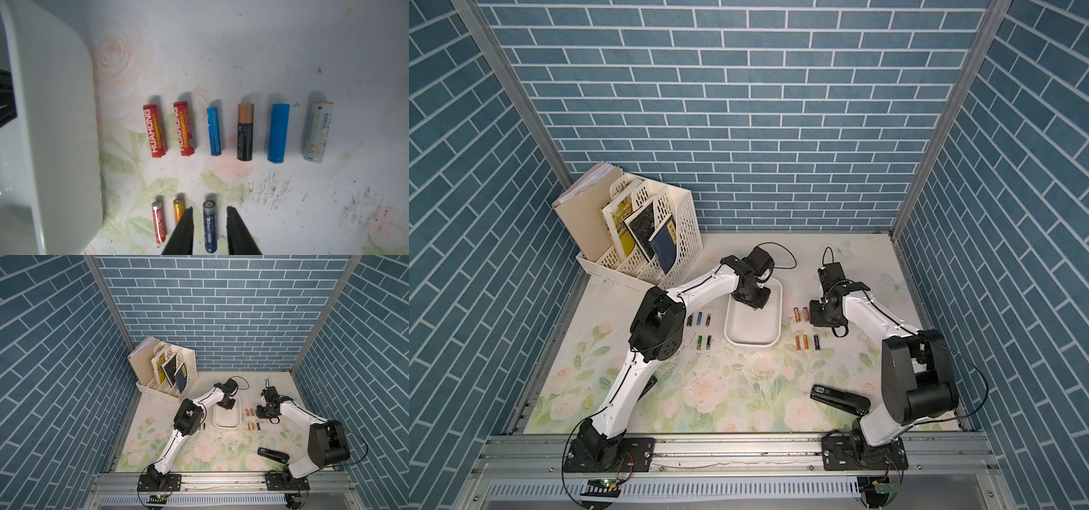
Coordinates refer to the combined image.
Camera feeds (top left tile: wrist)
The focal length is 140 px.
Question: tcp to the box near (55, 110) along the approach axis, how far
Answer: 3.7 cm

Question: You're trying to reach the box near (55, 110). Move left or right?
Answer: left

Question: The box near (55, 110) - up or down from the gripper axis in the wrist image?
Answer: up

